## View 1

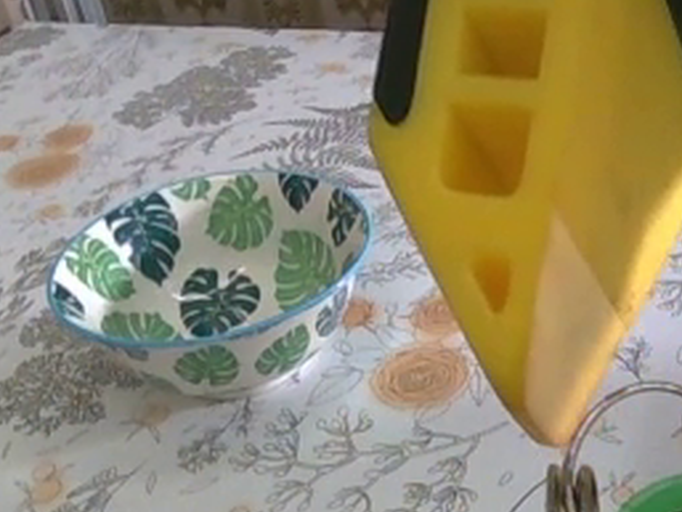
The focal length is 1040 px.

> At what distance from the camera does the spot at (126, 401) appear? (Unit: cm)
43.6 centimetres
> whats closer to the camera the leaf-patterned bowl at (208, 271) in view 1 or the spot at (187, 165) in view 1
The leaf-patterned bowl at (208, 271) in view 1
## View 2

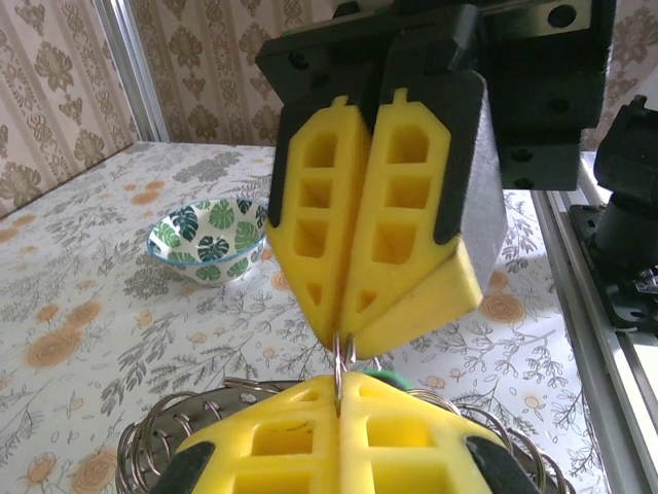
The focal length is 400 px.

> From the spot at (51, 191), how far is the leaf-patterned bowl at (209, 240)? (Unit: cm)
35.5 centimetres
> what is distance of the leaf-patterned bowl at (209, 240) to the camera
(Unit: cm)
44.6 centimetres
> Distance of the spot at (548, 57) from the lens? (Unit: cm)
10.8 centimetres
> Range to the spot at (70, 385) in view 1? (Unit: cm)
45.1 centimetres
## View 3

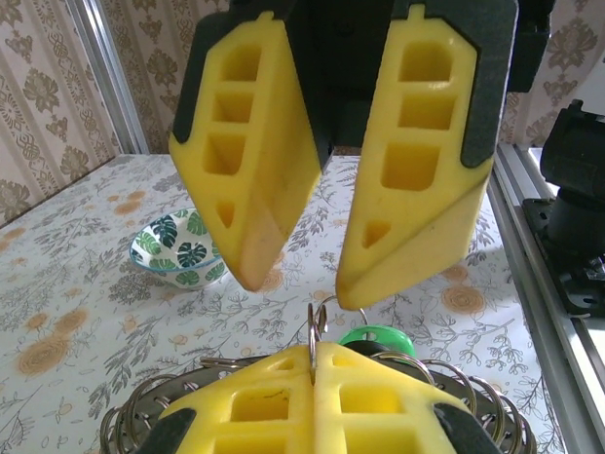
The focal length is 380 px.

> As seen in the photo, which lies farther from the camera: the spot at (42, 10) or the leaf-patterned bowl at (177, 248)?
The spot at (42, 10)
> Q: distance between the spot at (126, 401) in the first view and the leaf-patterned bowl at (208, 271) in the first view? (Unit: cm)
6.7 centimetres
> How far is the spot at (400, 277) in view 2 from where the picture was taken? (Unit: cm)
8.9 centimetres
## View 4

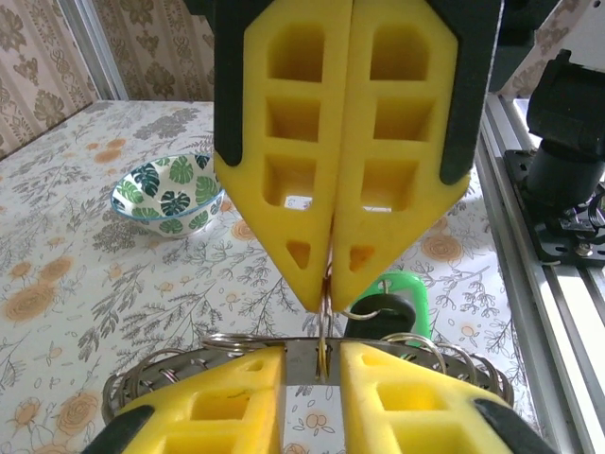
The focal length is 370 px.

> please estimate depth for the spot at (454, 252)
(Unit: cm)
36.0 centimetres
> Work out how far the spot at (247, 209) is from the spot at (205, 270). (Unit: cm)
30.3 centimetres
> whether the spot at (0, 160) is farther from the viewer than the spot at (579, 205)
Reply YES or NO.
YES
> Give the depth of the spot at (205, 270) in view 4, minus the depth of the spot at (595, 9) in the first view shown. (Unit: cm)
25.5 centimetres
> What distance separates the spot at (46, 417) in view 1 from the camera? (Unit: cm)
43.7 centimetres
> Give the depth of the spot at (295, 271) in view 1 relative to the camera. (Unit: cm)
45.9 centimetres
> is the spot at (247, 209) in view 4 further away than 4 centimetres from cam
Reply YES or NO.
YES
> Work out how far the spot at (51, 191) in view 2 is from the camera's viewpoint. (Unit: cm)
61.8 centimetres
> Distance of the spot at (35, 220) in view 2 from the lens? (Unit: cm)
54.6 centimetres
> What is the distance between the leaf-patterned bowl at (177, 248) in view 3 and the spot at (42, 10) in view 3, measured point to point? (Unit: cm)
52.6 centimetres
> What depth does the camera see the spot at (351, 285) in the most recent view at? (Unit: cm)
7.7 centimetres
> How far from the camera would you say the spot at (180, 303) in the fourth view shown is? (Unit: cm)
33.4 centimetres
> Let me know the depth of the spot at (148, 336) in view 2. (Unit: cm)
35.6 centimetres
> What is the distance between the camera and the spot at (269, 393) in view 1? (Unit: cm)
42.3 centimetres
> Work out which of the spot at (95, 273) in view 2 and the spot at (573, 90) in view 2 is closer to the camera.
The spot at (573, 90) in view 2
